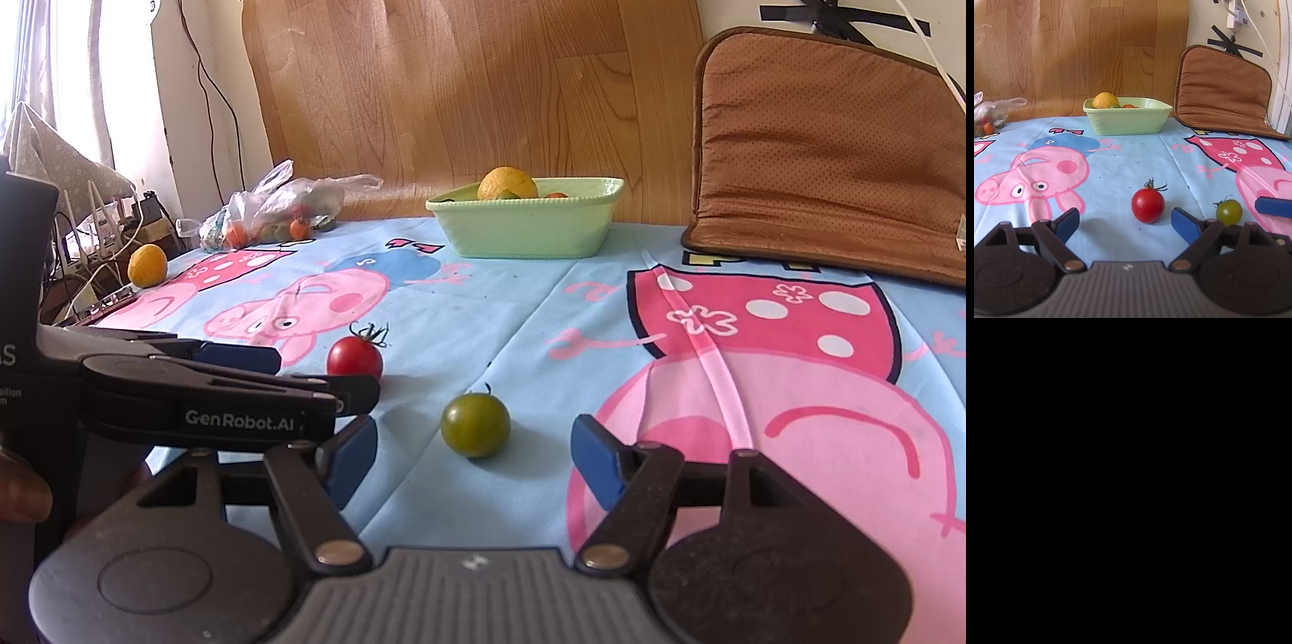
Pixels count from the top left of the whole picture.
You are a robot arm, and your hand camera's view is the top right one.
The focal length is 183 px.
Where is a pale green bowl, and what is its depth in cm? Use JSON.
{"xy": [1128, 120], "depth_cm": 31.4}
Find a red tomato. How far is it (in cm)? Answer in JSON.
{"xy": [1147, 205], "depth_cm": 14.7}
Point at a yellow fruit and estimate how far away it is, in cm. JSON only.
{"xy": [1105, 100], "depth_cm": 37.1}
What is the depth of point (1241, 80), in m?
0.45
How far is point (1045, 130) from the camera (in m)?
0.36
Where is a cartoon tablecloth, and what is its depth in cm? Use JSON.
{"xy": [1123, 162], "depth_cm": 25.0}
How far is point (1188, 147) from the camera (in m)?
0.29
